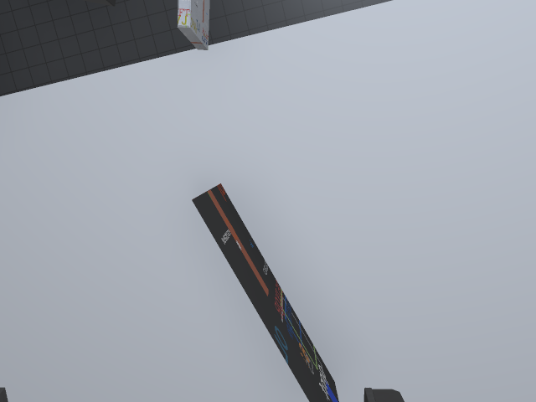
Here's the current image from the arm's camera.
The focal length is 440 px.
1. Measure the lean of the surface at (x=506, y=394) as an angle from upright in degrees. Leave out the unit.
90
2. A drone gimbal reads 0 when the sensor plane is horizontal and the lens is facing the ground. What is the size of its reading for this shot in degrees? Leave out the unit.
8
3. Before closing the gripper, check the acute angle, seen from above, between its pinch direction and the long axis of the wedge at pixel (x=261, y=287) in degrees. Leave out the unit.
62
